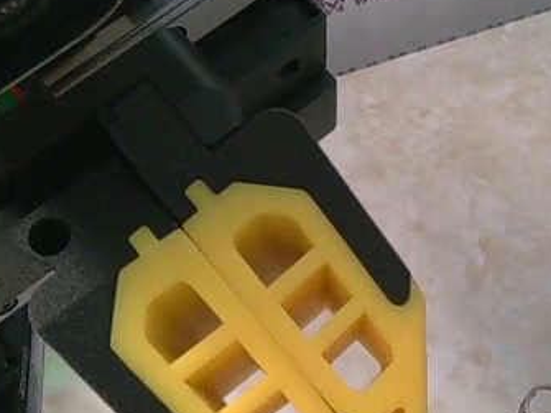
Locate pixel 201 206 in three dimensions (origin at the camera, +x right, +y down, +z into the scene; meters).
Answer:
(-0.011, 0.000, 0.106)

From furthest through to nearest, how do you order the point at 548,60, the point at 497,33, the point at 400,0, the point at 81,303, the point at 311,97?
the point at 400,0 > the point at 497,33 > the point at 548,60 > the point at 311,97 > the point at 81,303

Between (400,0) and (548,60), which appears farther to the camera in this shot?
(400,0)

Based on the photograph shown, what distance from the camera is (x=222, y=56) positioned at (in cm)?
13.5

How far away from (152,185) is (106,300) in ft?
0.063

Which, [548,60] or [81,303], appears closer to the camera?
[81,303]

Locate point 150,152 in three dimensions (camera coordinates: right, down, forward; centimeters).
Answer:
(-1.9, -0.8, 10.5)

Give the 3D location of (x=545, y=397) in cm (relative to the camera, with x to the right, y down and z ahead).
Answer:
(14.6, 10.3, 32.7)

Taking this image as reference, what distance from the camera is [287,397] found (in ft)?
0.344

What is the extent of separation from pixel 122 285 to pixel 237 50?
5.7 centimetres

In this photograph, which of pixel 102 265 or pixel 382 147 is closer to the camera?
pixel 102 265

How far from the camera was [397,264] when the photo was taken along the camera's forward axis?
10.9 cm

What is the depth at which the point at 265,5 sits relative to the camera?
136 millimetres

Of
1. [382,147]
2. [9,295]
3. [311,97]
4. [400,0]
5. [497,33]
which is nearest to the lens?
[9,295]

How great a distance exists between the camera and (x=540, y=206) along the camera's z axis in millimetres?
441

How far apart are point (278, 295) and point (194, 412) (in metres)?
0.023

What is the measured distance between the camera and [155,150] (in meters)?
0.105

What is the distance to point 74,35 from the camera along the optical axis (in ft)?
0.362

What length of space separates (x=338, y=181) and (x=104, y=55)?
43 mm

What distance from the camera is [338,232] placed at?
108 mm

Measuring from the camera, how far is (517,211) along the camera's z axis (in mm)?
443

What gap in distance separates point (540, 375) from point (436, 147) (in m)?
0.235
